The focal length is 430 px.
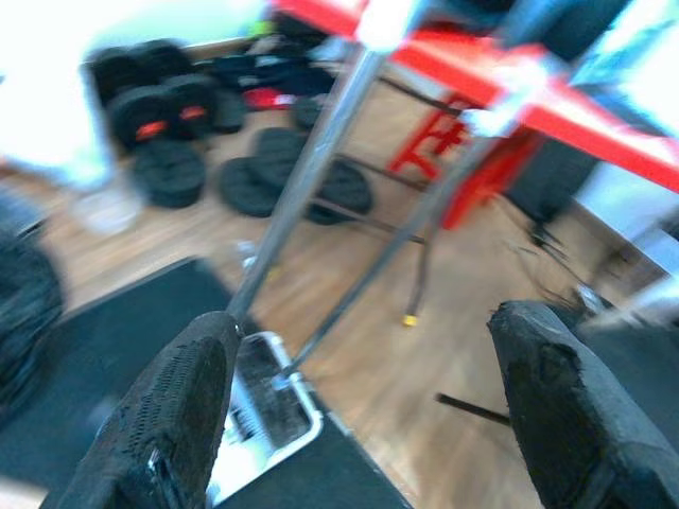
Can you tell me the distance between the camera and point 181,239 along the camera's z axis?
998 mm

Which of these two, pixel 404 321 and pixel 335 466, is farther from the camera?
pixel 404 321

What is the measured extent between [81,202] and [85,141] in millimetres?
132

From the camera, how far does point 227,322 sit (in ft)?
0.31

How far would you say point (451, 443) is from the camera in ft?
3.16

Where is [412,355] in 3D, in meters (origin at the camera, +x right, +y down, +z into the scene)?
(0.173, 0.255, 1.058)

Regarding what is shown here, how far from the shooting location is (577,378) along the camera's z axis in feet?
0.23

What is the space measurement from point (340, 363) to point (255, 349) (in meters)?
0.22

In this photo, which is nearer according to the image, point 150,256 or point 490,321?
point 490,321

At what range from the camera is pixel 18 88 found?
86.2 cm

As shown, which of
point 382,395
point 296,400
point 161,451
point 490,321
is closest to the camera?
point 161,451

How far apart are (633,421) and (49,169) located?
1.10 m

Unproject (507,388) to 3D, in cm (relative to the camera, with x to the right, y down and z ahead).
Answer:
(3.5, 2.9, 9.0)

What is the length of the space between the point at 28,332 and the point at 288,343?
0.47 m

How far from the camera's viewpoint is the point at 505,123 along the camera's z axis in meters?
0.40

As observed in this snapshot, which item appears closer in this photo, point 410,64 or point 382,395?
point 410,64

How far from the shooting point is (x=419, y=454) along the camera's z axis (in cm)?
92.0

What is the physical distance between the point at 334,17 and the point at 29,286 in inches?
22.69

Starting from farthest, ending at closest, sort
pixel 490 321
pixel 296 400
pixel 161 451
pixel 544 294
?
pixel 544 294 > pixel 296 400 > pixel 490 321 > pixel 161 451

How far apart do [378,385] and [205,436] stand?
0.95 meters

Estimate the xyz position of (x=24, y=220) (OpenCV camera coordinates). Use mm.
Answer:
(-630, -65, 849)

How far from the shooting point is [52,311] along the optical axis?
2.161ft

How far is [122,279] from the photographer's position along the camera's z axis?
895 mm
